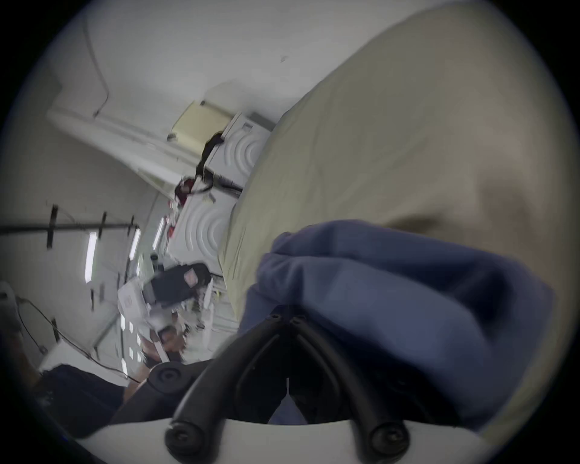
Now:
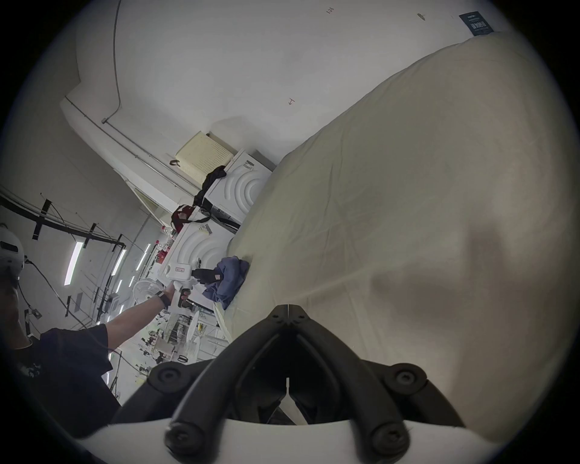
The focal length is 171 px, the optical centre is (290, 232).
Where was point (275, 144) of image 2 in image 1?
[273, 103]
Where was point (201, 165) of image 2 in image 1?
[199, 134]
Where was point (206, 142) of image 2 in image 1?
[201, 112]
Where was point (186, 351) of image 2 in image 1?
[203, 319]
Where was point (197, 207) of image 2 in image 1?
[198, 178]
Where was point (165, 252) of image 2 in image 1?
[173, 227]
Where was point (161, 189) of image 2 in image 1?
[163, 165]
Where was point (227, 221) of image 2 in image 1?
[229, 187]
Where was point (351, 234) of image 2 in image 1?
[327, 202]
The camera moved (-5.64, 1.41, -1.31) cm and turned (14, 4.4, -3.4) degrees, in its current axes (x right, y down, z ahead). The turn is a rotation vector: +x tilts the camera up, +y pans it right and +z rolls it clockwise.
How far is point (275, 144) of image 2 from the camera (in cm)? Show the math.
Same point in image 1: (273, 103)
Lens distortion: too large to triangulate
Depth by eye ≈ 132.6 cm
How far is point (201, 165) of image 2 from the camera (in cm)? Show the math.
Same point in image 1: (199, 134)
Lens distortion: too large to triangulate
Depth by eye ≈ 132.8 cm
